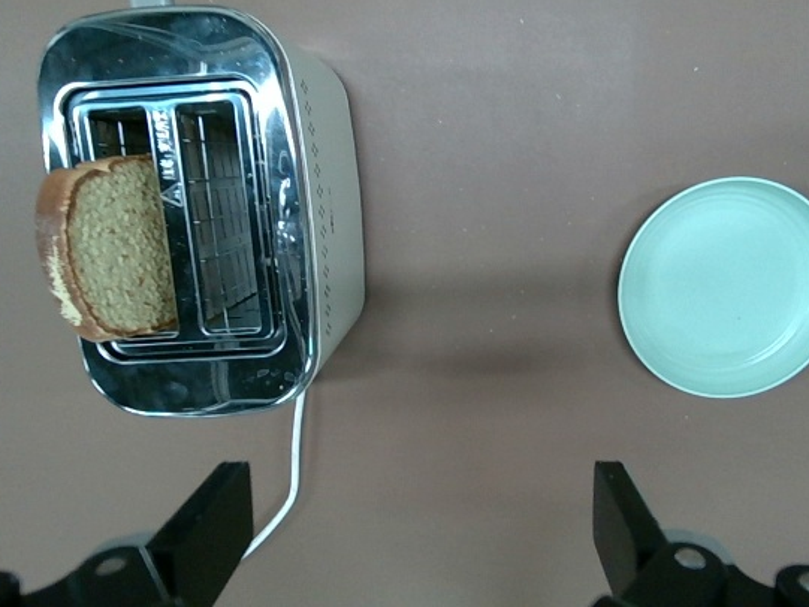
claw alignment to the blue plate at pixel [733, 271]: Right: 256 millimetres and up: 16 millimetres
lateral correction for the bread slice at pixel [102, 233]: Left
end effector lateral offset to the toaster at pixel [241, 120]: Left: 116 millimetres
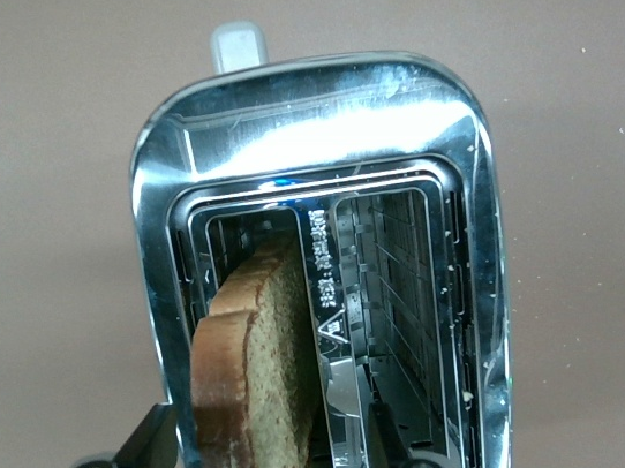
claw alignment to the toaster at pixel [356, 152]: Right: 32 millimetres and up: 100 millimetres
end effector lateral offset to the bread slice at pixel [256, 397]: Left: 5 millimetres
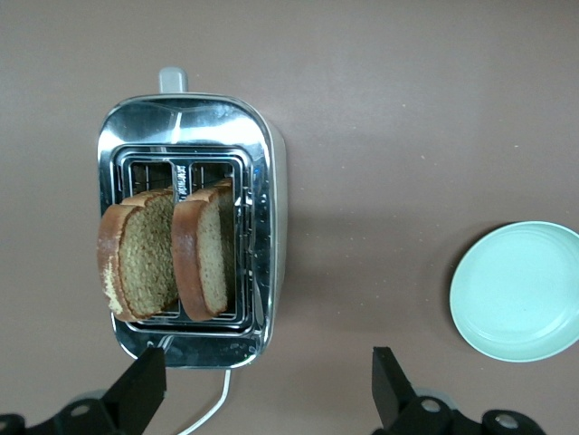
claw alignment to the toaster at pixel [177, 138]: Left: 84 millimetres and up: 119 millimetres
end effector lateral offset to the bread slice at pixel [133, 246]: Left: 116 millimetres
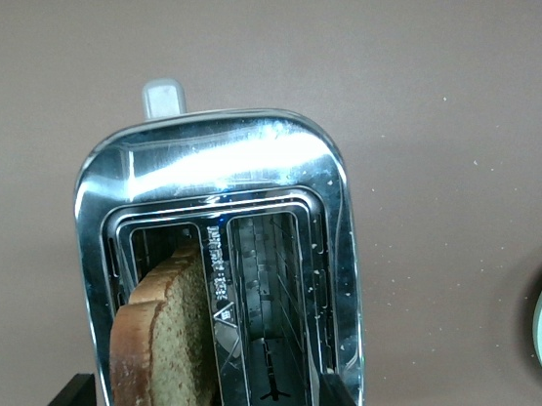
claw alignment to the toaster at pixel [247, 184]: Right: 18 millimetres and up: 87 millimetres
end effector lateral offset to the bread slice at pixel [163, 366]: Left: 23 millimetres
